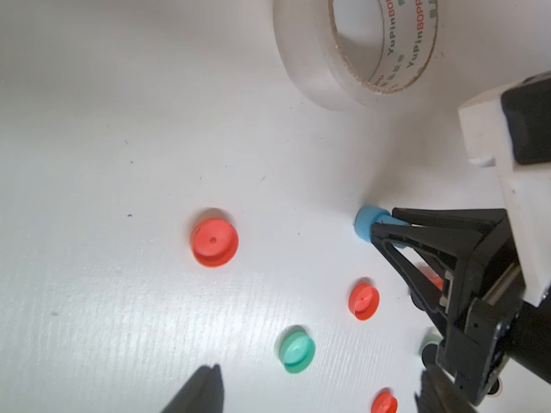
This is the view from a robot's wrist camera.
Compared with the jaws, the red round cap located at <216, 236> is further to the left in the image.
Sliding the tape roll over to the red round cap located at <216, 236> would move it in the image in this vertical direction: down.
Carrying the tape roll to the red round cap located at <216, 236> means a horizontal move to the left in the frame.
